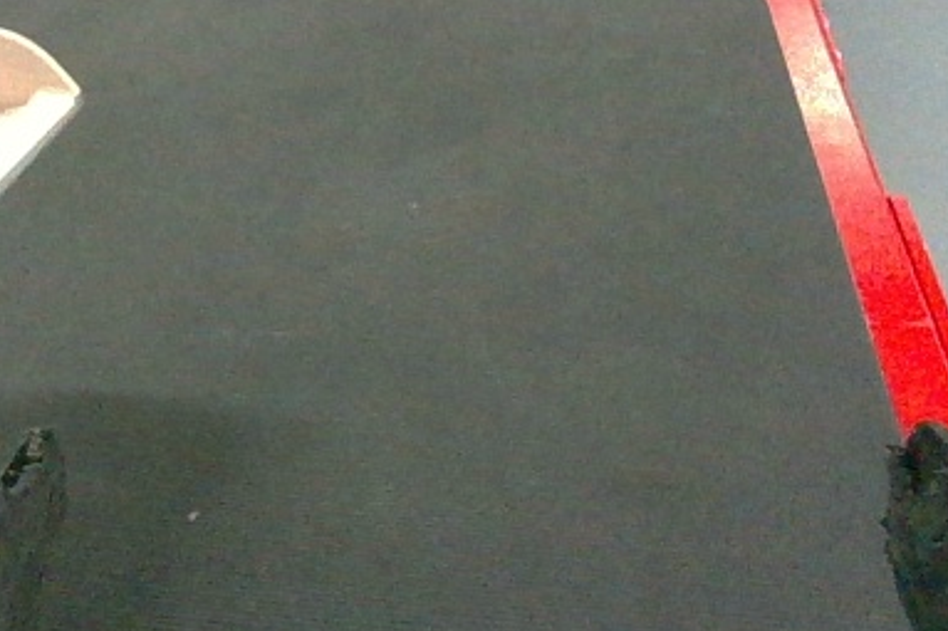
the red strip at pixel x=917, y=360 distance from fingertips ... 0.404 m.
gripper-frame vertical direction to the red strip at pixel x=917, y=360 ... Down.
